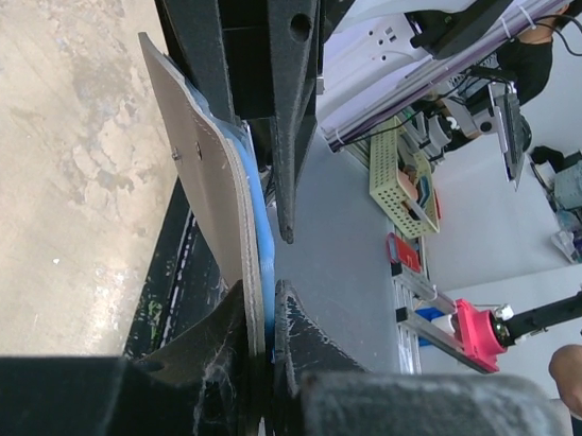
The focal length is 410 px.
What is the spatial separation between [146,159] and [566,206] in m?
3.053

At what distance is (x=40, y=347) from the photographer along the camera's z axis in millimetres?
374

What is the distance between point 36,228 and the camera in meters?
0.415

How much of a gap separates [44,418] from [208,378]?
37 millimetres

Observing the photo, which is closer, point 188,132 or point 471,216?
point 188,132

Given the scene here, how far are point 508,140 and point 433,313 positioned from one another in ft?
1.643

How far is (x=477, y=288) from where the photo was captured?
9.125 feet

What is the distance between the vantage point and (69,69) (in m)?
0.525

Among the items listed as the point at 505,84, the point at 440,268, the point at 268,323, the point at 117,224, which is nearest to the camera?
the point at 268,323

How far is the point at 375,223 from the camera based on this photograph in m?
0.989

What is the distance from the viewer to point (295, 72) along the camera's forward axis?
15.4cm

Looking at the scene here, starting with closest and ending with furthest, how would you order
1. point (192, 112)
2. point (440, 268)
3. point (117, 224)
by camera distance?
point (192, 112) → point (117, 224) → point (440, 268)

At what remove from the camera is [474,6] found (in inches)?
15.95

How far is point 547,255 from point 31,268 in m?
2.921

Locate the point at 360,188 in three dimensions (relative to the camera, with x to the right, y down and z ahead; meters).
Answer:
(0.169, -0.072, 1.008)

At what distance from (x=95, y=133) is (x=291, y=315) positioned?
19.47 inches

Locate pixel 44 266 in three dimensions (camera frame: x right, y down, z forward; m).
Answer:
(-0.245, 0.049, 0.405)

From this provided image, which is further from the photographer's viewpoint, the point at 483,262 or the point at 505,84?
the point at 483,262

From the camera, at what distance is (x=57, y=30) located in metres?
0.537

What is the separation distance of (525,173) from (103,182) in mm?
3217

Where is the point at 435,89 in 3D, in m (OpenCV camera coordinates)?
(0.298, -0.264, 0.849)

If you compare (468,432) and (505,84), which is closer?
(468,432)

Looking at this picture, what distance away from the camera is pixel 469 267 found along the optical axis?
9.691 feet
